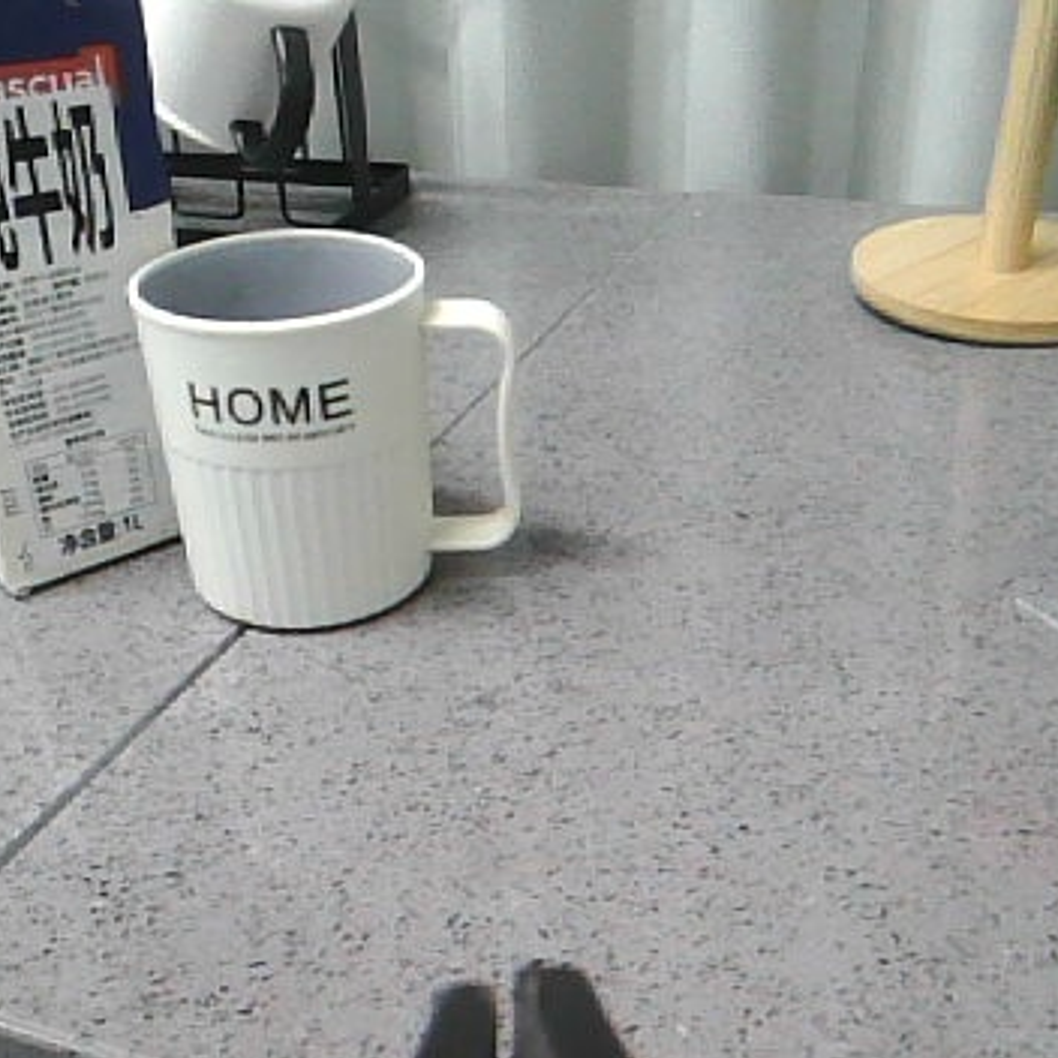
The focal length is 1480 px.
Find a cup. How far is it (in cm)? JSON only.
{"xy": [284, 338], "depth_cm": 38.5}
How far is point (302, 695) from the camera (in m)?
0.413
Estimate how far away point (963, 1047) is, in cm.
30.0
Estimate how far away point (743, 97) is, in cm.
77.7
